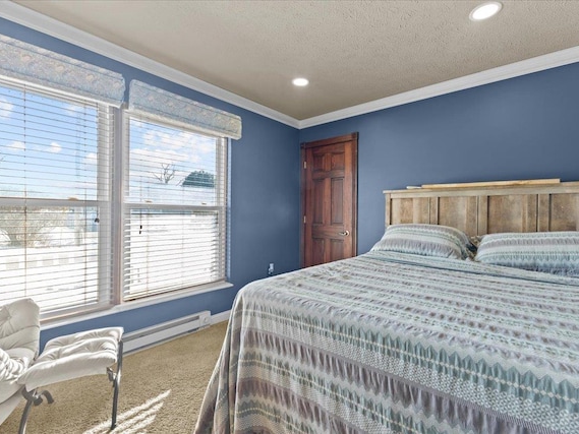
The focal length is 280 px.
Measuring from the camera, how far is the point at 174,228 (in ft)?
8.92

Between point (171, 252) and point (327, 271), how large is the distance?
167 cm

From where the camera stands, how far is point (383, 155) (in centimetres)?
319

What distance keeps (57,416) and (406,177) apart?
334 cm

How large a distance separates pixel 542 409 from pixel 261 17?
2.29m

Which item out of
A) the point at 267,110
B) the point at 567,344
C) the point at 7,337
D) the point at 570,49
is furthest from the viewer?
the point at 267,110

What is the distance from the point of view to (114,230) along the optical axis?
7.66ft

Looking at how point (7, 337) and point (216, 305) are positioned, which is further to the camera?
point (216, 305)

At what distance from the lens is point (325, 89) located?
2882 mm

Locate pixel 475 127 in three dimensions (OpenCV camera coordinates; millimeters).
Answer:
(1782, -854, 2548)

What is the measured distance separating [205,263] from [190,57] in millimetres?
1933

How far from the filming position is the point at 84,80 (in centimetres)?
207

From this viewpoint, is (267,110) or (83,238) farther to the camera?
(267,110)

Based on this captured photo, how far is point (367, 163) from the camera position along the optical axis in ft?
10.9

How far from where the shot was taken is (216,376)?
1418mm

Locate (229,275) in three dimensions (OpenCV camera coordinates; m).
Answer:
(-0.67, 0.66, 3.13)

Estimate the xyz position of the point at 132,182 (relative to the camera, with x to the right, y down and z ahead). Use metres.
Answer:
(-1.34, -0.30, 2.43)

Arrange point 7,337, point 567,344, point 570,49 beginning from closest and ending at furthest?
point 567,344 < point 7,337 < point 570,49

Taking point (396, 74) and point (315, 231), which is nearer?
point (396, 74)

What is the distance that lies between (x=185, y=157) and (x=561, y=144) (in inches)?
130

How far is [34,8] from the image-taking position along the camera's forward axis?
6.10ft

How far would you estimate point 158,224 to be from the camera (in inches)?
102

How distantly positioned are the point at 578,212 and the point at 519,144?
28.2 inches
